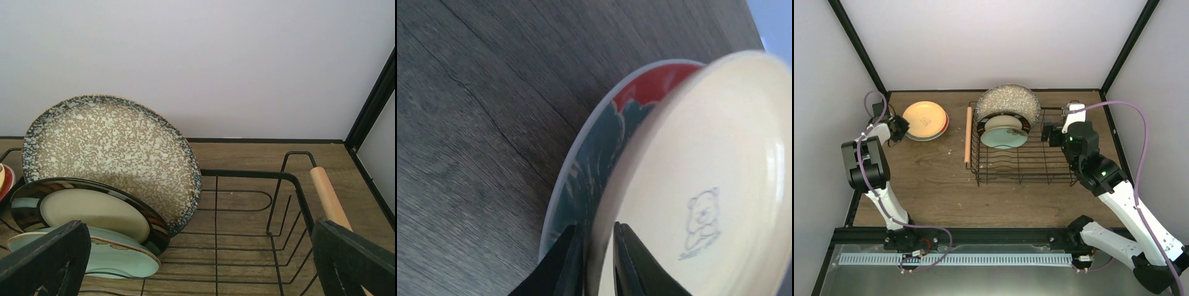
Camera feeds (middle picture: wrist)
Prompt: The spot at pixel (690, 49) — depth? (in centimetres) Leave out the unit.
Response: 20.4

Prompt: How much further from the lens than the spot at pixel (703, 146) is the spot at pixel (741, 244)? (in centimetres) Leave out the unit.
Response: 3.1

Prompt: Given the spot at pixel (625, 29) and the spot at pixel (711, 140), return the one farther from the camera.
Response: spot at pixel (625, 29)

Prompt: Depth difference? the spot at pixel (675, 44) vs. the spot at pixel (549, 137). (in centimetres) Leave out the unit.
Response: 5.1

